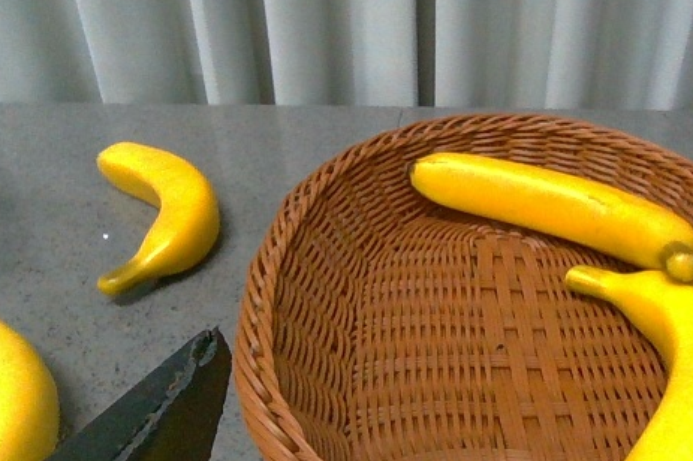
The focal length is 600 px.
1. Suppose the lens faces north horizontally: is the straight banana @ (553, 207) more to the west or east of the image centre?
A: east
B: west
A
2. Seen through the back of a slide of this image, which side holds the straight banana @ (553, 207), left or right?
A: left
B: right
A
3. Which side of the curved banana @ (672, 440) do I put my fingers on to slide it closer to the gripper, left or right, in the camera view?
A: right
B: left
A
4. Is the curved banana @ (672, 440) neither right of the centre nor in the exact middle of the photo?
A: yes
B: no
B
